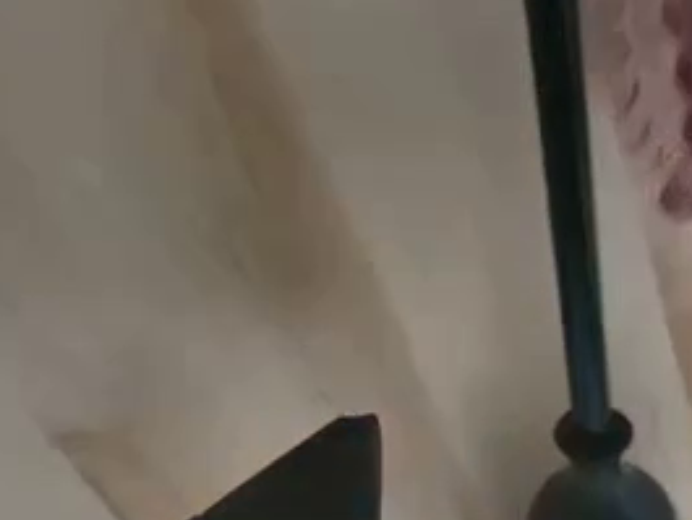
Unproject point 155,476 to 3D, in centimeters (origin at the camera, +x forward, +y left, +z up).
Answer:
(13.2, 2.8, -3.3)

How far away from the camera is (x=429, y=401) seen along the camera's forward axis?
13.6 cm

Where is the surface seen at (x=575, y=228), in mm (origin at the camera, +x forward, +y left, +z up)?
(98, -27, 4)

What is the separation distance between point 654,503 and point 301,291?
0.061 meters

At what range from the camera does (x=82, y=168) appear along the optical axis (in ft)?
0.366

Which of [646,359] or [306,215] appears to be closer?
[306,215]

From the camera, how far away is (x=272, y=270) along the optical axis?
12.2cm

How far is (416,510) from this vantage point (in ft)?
0.476

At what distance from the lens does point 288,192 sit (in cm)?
11.8

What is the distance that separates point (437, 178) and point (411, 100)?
0.012m

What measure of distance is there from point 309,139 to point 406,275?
2.5cm

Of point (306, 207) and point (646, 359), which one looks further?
point (646, 359)

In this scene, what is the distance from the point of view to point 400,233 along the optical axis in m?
0.123

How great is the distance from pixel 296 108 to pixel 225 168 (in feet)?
0.040

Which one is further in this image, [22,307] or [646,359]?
[646,359]

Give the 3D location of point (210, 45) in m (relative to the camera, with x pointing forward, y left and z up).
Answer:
(0.108, 0.016, 0.026)

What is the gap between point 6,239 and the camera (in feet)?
0.372

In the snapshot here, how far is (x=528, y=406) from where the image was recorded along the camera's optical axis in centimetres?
14.0

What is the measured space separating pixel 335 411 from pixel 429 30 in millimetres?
59

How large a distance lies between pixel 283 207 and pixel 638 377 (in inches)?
2.75

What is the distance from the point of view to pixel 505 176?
0.122 m
